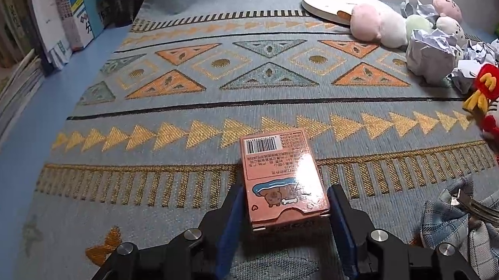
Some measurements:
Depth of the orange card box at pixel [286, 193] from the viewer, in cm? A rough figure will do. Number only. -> 11
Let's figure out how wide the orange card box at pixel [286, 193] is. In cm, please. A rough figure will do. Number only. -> 4
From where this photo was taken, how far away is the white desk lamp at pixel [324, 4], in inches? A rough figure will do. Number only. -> 12
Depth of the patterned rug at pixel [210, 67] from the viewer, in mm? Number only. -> 219
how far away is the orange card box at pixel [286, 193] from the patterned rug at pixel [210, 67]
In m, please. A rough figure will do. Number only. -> 0.16
